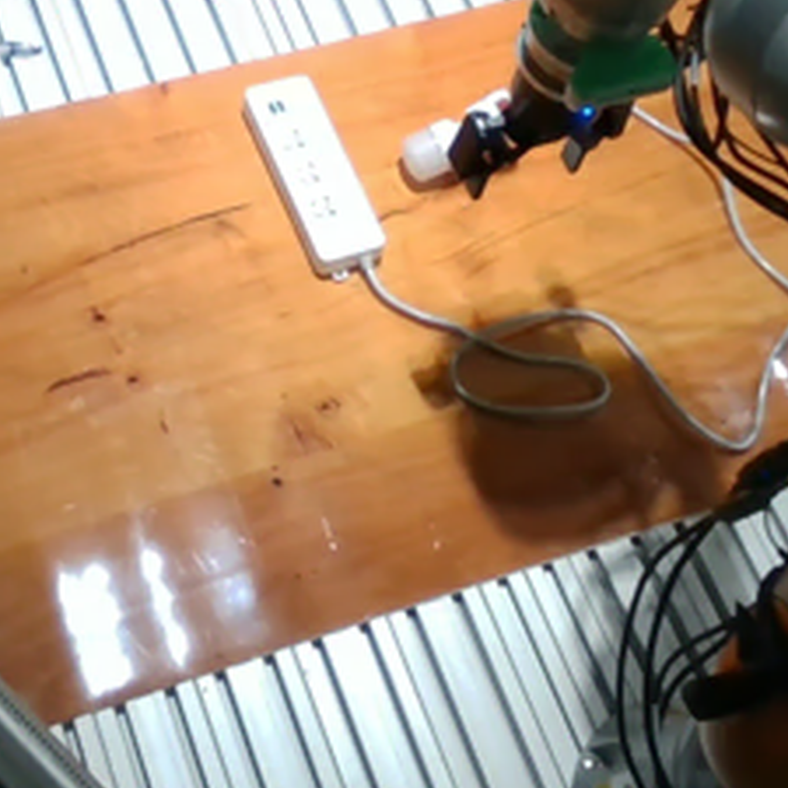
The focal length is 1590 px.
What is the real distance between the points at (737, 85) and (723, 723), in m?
0.384
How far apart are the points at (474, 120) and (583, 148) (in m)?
0.128
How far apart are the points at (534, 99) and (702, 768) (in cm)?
50.5
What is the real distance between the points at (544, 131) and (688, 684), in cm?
45.3
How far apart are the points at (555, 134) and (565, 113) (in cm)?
7.3
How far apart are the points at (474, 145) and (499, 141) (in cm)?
3.7
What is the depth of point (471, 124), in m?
1.241
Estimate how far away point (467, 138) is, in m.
1.250
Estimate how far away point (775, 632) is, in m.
0.945
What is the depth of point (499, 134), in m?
1.274
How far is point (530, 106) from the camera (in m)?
1.213
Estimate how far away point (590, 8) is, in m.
1.078
